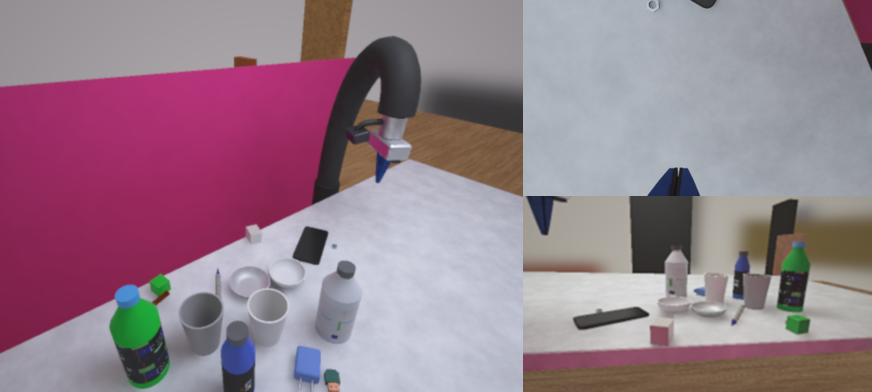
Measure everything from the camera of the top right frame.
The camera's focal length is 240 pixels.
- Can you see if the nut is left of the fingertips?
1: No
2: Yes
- 2
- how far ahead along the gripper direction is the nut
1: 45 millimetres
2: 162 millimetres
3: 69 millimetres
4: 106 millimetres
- 2
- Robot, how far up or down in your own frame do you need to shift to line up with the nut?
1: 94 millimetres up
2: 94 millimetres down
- 1
